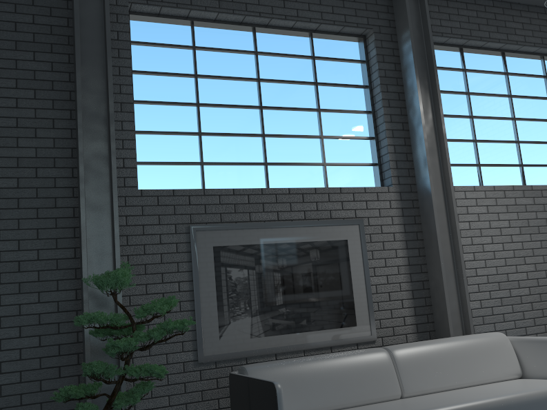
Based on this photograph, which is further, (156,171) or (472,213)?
(472,213)

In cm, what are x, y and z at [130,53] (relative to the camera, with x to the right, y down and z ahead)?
(-110, -116, 474)

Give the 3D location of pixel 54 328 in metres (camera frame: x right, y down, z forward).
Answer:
(-1.47, 0.83, 4.19)

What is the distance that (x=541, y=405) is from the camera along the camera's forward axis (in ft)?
12.4

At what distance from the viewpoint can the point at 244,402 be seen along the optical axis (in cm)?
369

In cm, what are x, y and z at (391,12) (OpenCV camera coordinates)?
(111, -182, 571)

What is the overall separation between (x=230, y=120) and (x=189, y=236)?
3.62 feet

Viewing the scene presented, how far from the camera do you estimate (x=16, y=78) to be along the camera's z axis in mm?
4409

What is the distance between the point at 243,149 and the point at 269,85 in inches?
25.4

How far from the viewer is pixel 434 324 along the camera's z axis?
5.11 metres

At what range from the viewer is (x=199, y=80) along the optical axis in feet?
16.8

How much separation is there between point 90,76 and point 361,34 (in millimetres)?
2608

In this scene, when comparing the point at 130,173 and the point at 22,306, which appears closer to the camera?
the point at 22,306

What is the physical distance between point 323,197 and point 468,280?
158 cm

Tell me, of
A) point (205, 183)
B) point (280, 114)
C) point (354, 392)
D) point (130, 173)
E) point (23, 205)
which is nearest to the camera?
point (354, 392)

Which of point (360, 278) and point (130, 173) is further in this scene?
point (360, 278)

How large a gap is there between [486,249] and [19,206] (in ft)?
13.0

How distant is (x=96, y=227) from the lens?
4197 mm

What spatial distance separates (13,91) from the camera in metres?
4.38

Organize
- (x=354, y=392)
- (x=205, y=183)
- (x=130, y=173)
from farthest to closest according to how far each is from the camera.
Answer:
(x=205, y=183)
(x=130, y=173)
(x=354, y=392)

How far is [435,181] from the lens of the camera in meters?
5.26

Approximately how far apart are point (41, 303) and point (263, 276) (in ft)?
5.21

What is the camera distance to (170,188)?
4850mm
